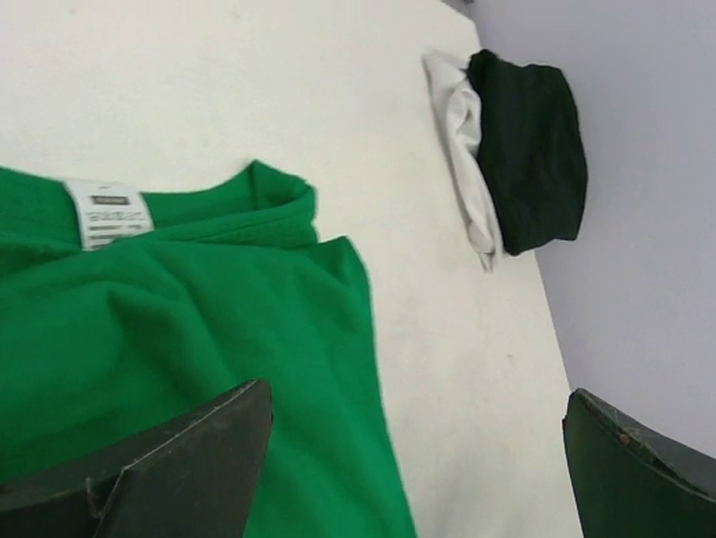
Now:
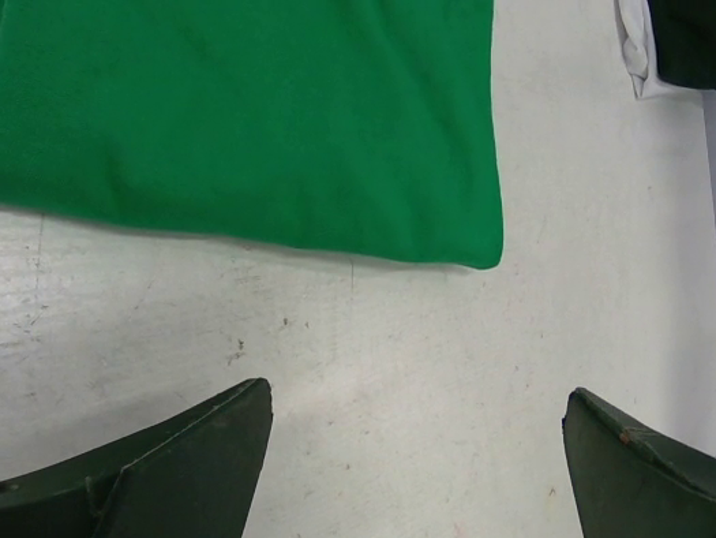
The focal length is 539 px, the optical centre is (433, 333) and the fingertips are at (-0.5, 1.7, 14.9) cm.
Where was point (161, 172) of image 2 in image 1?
out of view
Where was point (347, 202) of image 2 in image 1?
out of view
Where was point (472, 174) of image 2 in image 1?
[388, 528]
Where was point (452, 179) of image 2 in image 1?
out of view
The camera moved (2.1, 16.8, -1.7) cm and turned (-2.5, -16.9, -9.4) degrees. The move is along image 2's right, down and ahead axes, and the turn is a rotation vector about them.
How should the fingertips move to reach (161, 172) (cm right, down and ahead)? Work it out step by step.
In image 1: out of view, so can't triangulate
Estimated depth ≈ 18.4 cm
Right of the camera ≈ -9.4 cm
Down from the camera ≈ -5.6 cm
Offset = (right, down, depth) - fingertips = (-9.4, -5.6, 18.4) - (-0.5, 1.7, 14.9) = (-8.9, -7.3, 3.5) cm
Between the fingers? no
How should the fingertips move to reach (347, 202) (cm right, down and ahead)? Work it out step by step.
In image 1: out of view, so can't triangulate
Estimated depth ≈ 22.8 cm
Right of the camera = (x - centre x) * depth / focal length = (347 - 433) * 22.8 / 539 = -3.6 cm
Down from the camera = (y - centre y) * depth / focal length = (202 - 333) * 22.8 / 539 = -5.5 cm
Offset = (right, down, depth) - fingertips = (-3.6, -5.5, 22.8) - (-0.5, 1.7, 14.9) = (-3.1, -7.2, 7.9) cm
Between the fingers? no
